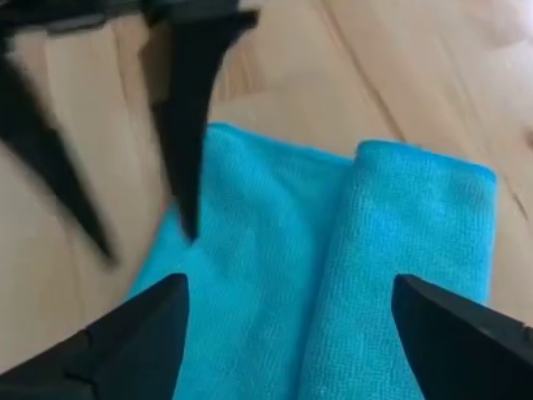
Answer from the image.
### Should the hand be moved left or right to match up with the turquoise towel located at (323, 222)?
Right.

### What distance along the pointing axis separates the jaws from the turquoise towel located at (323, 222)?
Approximately 11.4 cm.

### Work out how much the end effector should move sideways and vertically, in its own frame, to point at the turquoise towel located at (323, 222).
2.0 cm right, 2.2 cm down.

